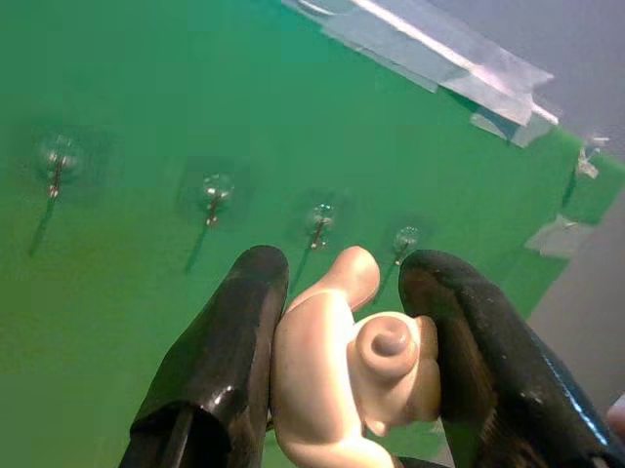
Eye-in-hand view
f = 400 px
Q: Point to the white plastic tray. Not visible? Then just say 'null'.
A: null
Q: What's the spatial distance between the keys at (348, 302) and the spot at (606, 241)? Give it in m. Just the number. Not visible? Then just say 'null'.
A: null
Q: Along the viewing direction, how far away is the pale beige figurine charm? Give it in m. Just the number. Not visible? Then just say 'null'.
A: 0.069
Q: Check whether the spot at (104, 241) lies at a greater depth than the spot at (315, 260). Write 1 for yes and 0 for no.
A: 0
